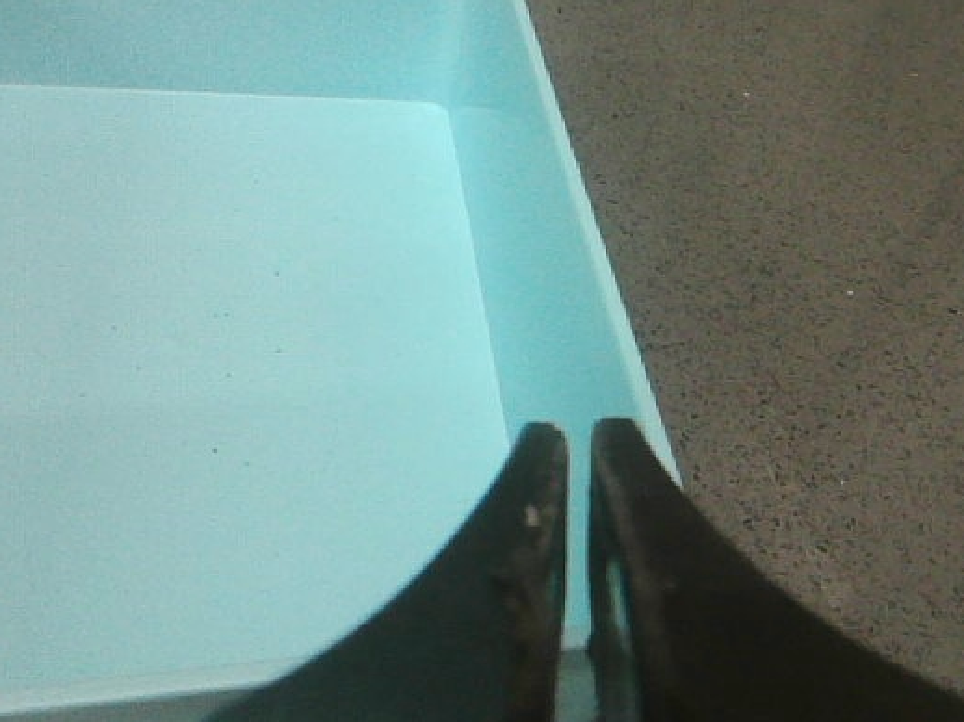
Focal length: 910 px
Q1. What's the along-axis gap between the gripper tips and the open box at pixel (541,179)? No need to be exact.
A1. 17 cm

